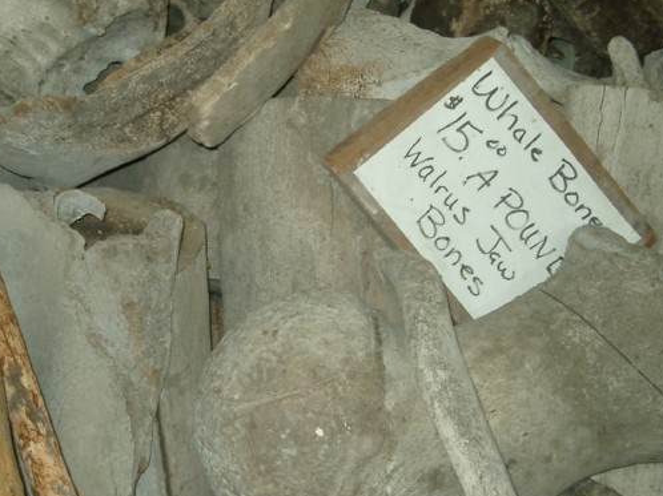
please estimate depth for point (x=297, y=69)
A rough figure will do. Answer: Estimated at 1074 mm.
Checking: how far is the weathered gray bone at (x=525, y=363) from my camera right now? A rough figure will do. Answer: The camera is 889 mm from the weathered gray bone at (x=525, y=363).
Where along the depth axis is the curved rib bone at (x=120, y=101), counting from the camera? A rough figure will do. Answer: 1008 mm.
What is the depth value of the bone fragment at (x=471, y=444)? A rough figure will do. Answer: The bone fragment at (x=471, y=444) sits about 839 mm away.
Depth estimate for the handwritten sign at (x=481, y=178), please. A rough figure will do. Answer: Depth: 986 mm.
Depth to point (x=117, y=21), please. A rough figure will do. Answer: It's 1089 mm away.
